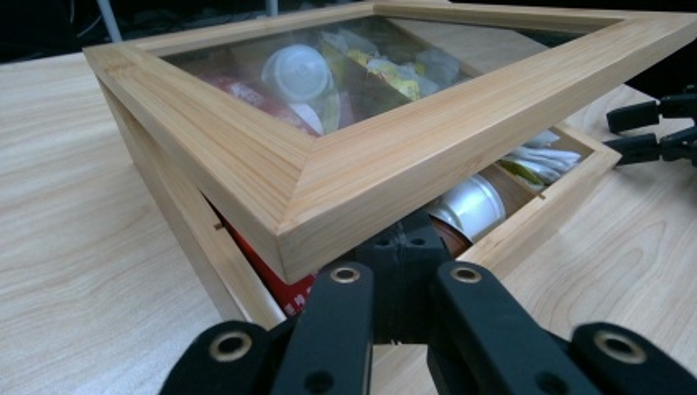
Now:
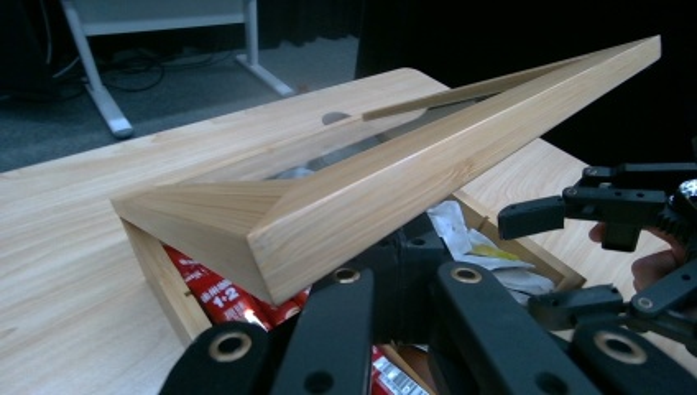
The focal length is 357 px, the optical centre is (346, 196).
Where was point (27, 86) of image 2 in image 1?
[51, 42]
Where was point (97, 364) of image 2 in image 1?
[77, 231]
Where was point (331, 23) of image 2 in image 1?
out of view
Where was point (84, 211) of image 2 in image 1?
[76, 102]
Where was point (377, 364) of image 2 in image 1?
hidden
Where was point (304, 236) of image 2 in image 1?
moved
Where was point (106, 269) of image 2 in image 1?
[93, 151]
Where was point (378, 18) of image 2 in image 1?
out of view
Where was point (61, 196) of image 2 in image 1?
[53, 88]
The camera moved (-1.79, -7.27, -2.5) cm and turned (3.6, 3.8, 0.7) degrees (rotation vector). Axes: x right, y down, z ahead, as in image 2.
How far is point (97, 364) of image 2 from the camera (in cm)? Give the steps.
In image 1: (77, 231)
Lens distortion: small
With the camera's turn undone = (77, 231) rotated by (-3.6, -3.8, -0.7) degrees = (36, 260)
Parallax in y = 260 - 364 = -104 px
Pixels from centre = 260 - 196 = 64 px
Depth = (focal length * move down - pixels from centre * move ahead) / parallax = (357 * (-7.27) - 64 * (-2.5)) / (-104) = (-2595.39 - (-160)) / (-104) = -2435.39 / (-104) = 23.4 cm
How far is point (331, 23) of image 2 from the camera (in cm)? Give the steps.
In image 1: out of view, so can't triangulate
Depth ≈ 243.5 cm
